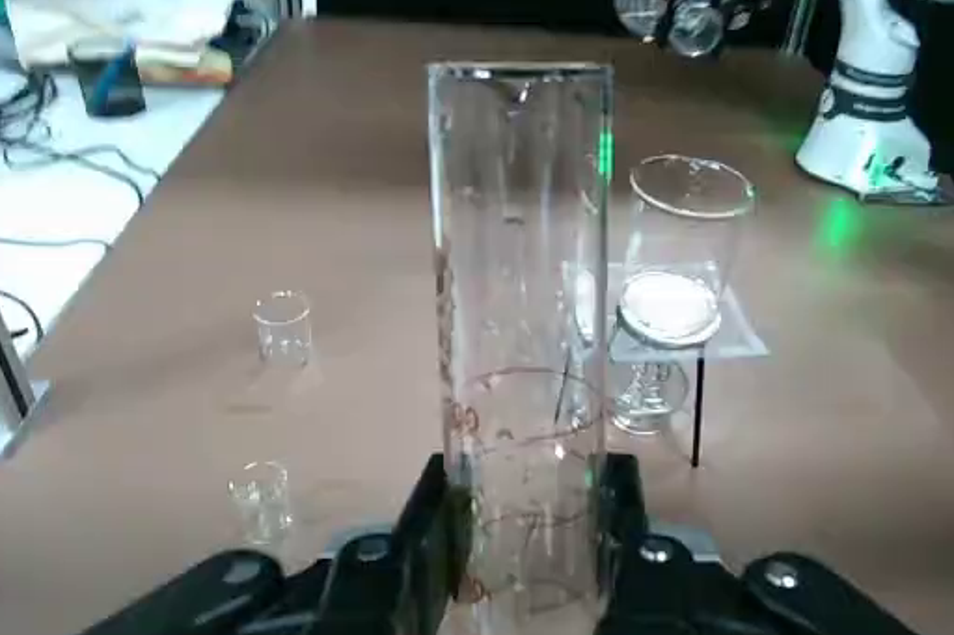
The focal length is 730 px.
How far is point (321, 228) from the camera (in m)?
0.884
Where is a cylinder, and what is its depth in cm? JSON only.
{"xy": [518, 133], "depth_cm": 10.9}
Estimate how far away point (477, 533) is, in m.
0.124
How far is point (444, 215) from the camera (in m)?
0.114
